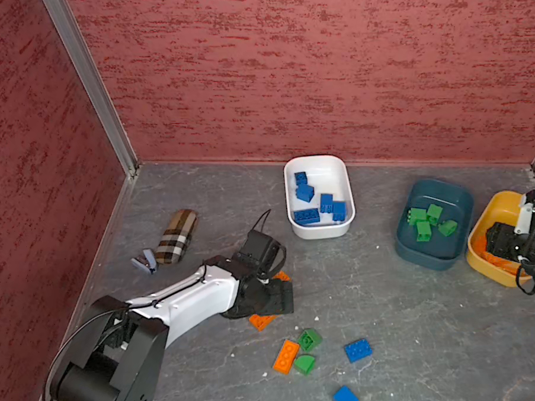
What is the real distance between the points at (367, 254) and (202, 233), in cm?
42.0
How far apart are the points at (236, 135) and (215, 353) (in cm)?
58.1
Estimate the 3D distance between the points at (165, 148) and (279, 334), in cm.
65.3
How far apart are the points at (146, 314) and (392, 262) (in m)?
0.665
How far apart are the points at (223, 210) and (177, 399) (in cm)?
47.1
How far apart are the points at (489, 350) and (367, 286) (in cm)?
28.7
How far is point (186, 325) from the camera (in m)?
0.560
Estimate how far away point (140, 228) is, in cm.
110.0
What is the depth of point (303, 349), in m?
0.896
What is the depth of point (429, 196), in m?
1.161
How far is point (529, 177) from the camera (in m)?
1.238
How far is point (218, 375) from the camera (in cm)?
86.9
